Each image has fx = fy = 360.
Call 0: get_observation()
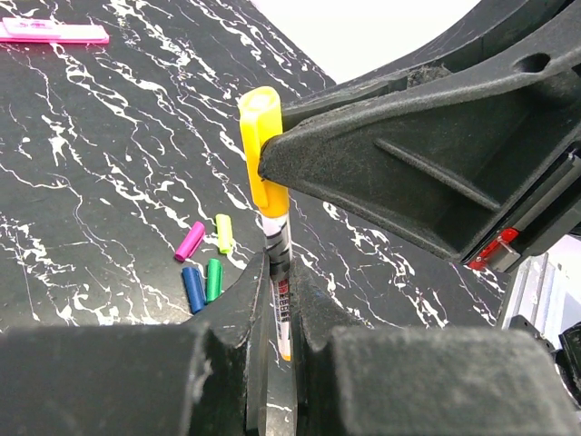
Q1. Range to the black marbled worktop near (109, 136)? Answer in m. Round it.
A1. Depth: 0.37 meters.

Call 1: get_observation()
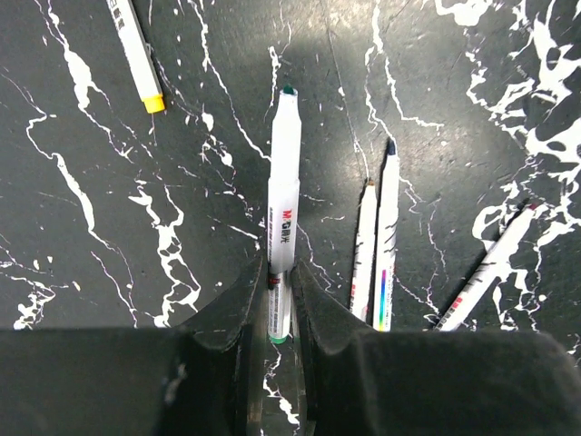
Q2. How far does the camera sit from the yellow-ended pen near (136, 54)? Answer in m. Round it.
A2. The camera is 0.17 meters from the yellow-ended pen near (136, 54).

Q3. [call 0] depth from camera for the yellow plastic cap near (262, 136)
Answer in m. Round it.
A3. 0.10 meters, roughly.

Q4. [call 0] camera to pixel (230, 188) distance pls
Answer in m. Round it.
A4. That's 0.40 meters.

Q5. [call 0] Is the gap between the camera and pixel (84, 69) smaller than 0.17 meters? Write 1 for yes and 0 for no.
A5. 0

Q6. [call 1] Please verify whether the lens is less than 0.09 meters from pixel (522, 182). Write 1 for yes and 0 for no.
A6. 0

